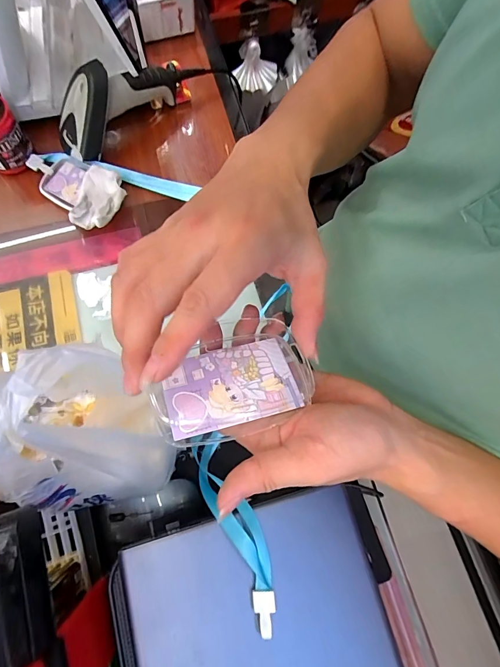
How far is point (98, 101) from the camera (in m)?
0.449
